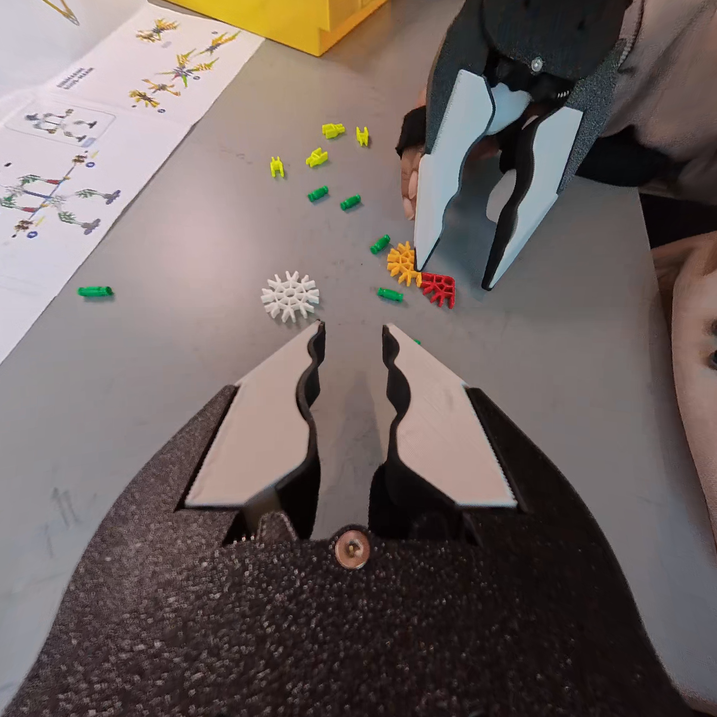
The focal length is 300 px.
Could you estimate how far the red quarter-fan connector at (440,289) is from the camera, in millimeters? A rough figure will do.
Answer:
I'd say 216 mm.
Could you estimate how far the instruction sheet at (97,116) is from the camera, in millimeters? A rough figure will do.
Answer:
I'd say 267 mm.
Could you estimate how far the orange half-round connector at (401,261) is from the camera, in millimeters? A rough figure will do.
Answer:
I'd say 222 mm.
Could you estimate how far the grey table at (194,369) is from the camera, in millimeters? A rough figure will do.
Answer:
I'd say 183 mm.
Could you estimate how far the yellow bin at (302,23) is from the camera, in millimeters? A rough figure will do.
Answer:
I'd say 307 mm.
